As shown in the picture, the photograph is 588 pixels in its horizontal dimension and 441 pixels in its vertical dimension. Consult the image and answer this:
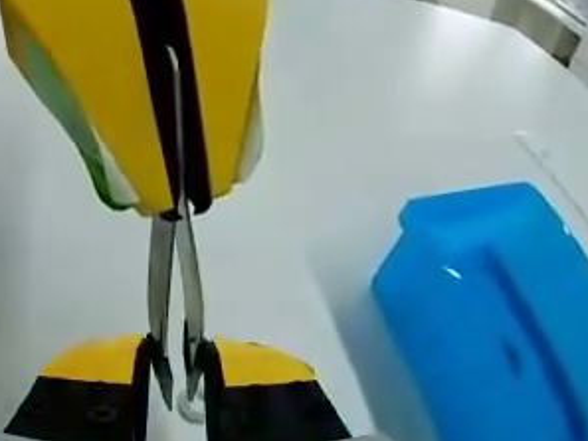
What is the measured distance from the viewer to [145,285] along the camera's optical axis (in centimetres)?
17.5

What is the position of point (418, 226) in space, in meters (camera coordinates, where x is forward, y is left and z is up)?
(0.175, -0.054, -0.004)

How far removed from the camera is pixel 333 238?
0.232 meters

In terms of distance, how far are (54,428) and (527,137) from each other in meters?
0.489

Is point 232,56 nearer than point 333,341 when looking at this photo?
Yes

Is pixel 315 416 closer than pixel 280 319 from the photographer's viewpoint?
Yes

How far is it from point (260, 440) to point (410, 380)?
13.4cm

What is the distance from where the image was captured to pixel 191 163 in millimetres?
67

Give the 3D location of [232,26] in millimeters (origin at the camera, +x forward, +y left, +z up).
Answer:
(66, 10, 33)

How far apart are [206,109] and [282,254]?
15.4 cm

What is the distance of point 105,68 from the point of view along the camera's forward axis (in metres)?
0.055

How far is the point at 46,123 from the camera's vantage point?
0.224 meters

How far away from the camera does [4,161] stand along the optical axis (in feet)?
0.629

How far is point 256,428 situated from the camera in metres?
0.074

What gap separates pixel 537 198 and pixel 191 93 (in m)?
0.238

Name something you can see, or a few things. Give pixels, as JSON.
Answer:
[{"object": "thin metal tweezers", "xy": [163, 260]}]

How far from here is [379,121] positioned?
33.7 cm

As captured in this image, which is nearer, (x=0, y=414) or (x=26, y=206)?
(x=0, y=414)
